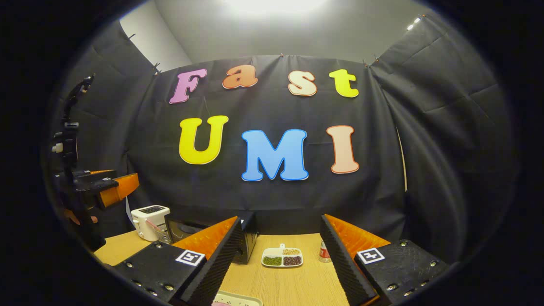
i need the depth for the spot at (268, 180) 76.5 cm.
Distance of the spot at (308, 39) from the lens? 161.3 cm.
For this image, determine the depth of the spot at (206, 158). 79.3 cm.
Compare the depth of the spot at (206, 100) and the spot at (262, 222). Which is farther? The spot at (206, 100).
